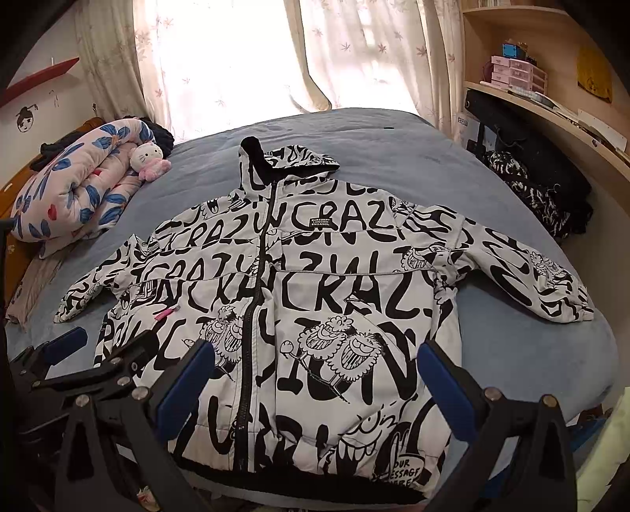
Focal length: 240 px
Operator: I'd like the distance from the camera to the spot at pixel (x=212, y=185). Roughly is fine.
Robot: Roughly 682 mm
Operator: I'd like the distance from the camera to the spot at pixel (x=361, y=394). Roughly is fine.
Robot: Roughly 220 mm
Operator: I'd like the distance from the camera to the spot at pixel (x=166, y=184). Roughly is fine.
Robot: Roughly 764 mm
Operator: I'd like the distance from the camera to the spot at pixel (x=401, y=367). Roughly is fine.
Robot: Roughly 233 mm
